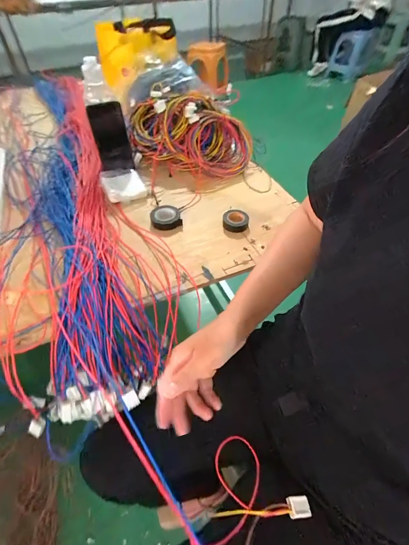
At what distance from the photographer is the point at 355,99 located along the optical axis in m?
1.516

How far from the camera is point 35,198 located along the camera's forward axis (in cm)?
60.4

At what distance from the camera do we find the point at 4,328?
0.428 metres

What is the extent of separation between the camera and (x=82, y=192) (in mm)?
649

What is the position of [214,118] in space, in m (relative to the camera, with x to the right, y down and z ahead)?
(0.025, -0.375, 0.690)

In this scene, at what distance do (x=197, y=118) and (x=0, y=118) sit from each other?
63.9 centimetres

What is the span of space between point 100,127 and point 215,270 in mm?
449

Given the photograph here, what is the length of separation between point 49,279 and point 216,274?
289 millimetres

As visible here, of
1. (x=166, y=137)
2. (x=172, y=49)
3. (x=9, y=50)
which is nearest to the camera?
(x=166, y=137)

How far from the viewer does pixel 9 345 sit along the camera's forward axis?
1.337ft

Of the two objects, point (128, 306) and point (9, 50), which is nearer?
point (128, 306)

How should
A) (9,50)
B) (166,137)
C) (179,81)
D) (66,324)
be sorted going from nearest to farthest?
(66,324), (166,137), (179,81), (9,50)

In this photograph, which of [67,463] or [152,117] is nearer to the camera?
[152,117]

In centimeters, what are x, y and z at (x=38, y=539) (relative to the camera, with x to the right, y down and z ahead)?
(-42.9, 69.0, 73.4)

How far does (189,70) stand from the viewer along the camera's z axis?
77.4 cm

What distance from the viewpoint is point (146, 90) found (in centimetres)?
73.8

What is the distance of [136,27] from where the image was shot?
30.36 inches

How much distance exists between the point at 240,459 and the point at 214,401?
22.5 cm

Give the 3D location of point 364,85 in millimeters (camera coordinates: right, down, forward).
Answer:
(847, -988, 1503)

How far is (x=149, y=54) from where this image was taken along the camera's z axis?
0.822m

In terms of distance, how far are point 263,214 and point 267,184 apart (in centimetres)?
10.8

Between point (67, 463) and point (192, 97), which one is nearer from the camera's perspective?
point (192, 97)

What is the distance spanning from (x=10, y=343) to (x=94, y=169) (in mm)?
455
